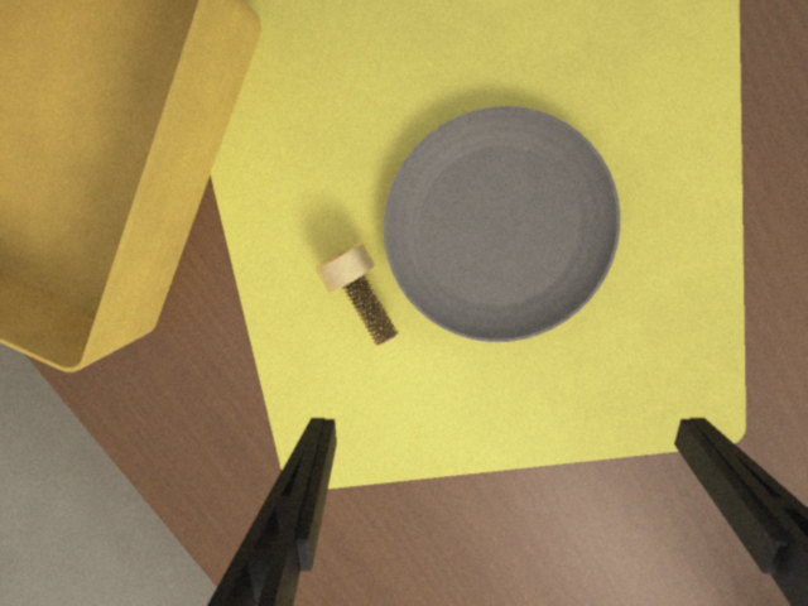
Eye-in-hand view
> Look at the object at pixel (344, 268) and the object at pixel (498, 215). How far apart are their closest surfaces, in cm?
1 cm.
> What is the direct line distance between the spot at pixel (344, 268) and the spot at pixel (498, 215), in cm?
11 cm.
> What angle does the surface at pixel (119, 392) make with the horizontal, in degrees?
0°.
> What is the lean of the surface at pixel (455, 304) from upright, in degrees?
67°.
